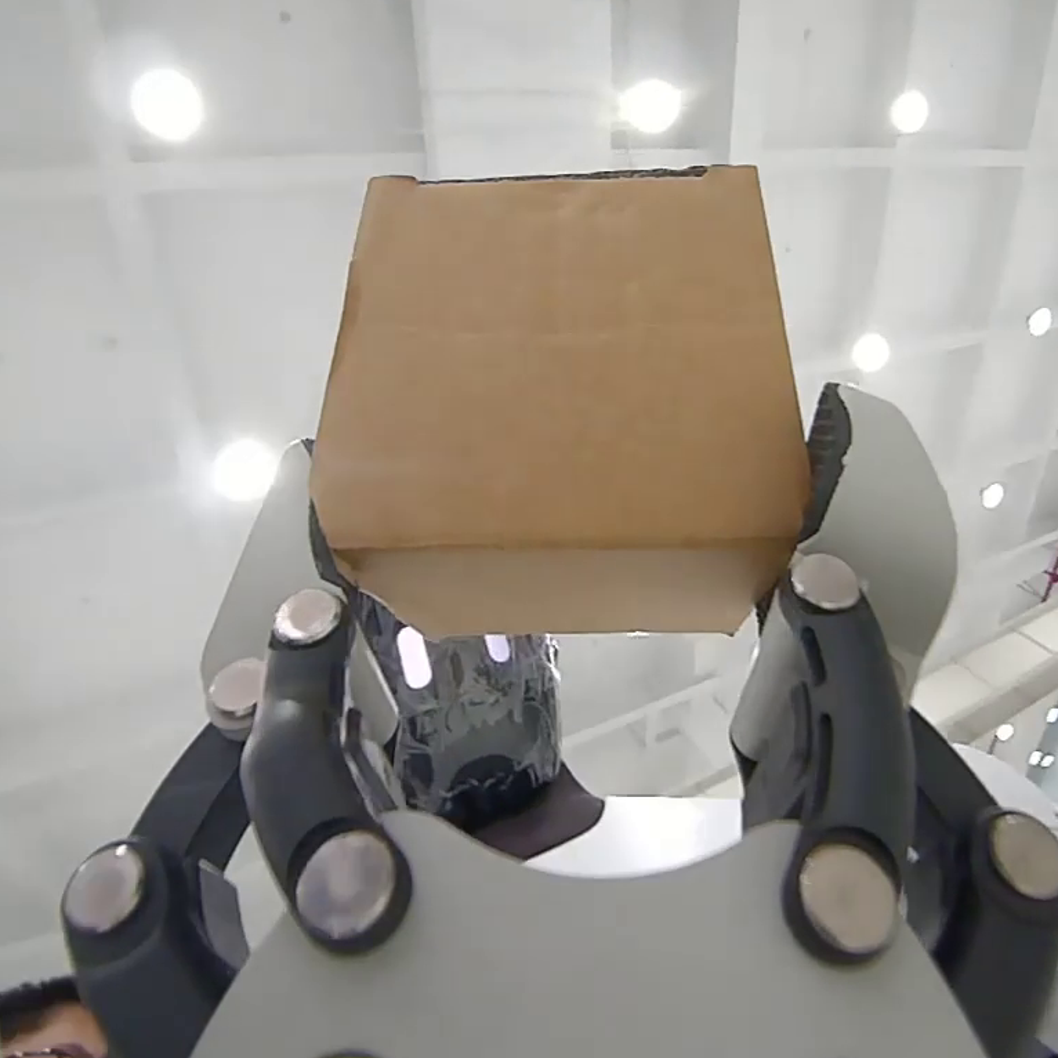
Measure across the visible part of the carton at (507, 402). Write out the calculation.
Physical span ≈ 7.7 cm
Edge pixels: (322, 405), (797, 398)
Span in the image = sqrt((797 - 322)^2 + (405 - 398)^2) = 475 px
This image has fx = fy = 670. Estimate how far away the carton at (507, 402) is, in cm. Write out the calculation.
Distance from the camera = focal length * physical span / span in the image = 670 * 7.7 / 475 = 10.9 cm
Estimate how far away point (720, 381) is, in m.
0.109
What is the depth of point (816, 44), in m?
3.996
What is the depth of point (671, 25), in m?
3.998
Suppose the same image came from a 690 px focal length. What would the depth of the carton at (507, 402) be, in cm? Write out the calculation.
Distance from the camera = focal length * physical span / span in the image = 690 * 7.7 / 475 = 11.2 cm
